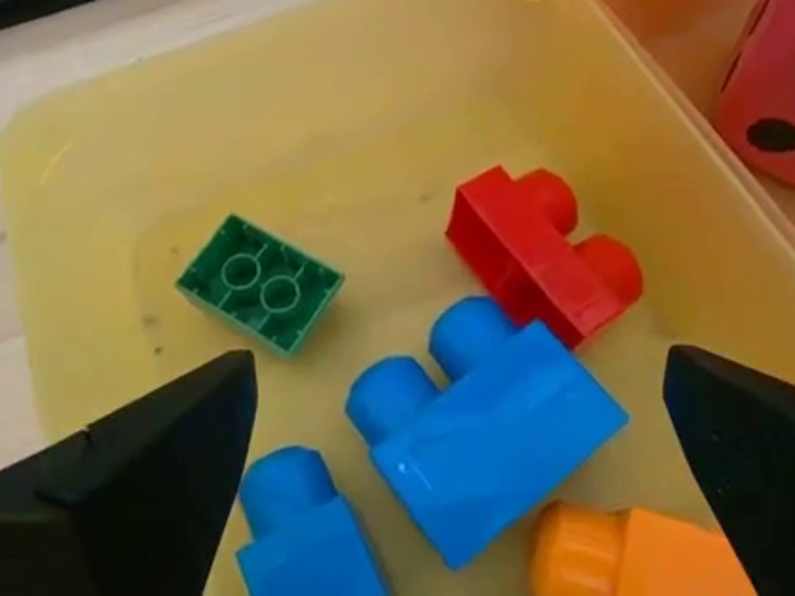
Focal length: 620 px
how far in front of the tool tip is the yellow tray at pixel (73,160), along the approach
10.6 cm more.
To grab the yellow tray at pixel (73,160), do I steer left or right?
Left.
